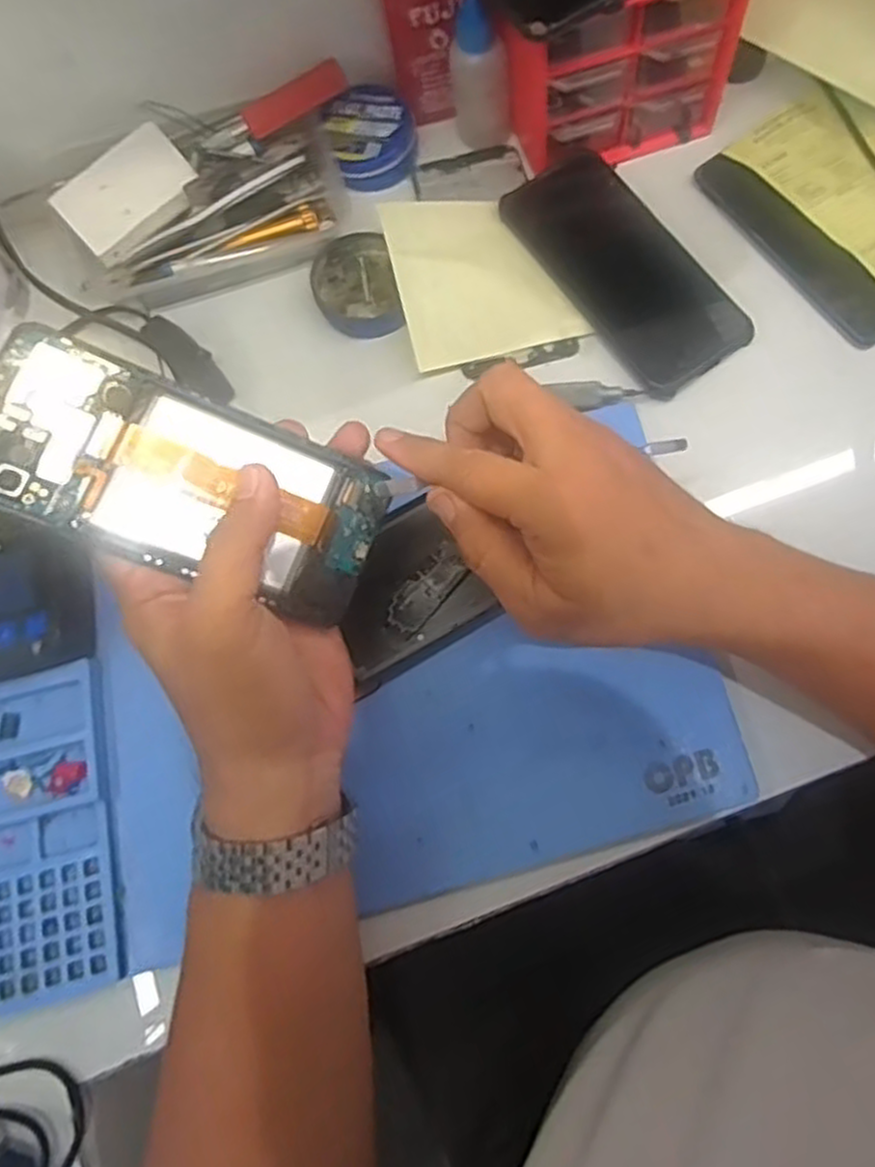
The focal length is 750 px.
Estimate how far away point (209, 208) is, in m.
0.439
